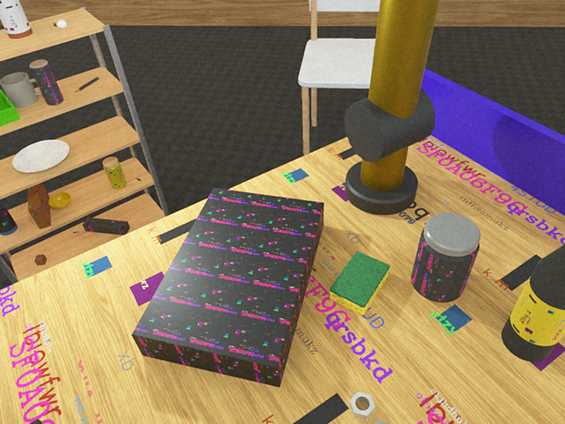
camera proximity the spot at pixel (x=373, y=420) vs the sponge located at (x=359, y=283) ... the spot at pixel (x=373, y=420)
camera depth of the nut located at (x=365, y=399) ... 53.7 centimetres
the box located at (x=235, y=287) depth (from camera) ... 61.1 centimetres
front-most of the spot at pixel (x=414, y=29), the spot at pixel (x=247, y=198) ... the spot at pixel (x=414, y=29)
camera-to-jar located at (x=445, y=256) distance ... 57.3 centimetres
nearer to lens (the spot at pixel (x=561, y=94) / the spot at pixel (x=362, y=194)) ... the spot at pixel (x=362, y=194)
Euclidean the spot at pixel (x=362, y=194)–the box located at (x=235, y=287) ... 28.4 centimetres
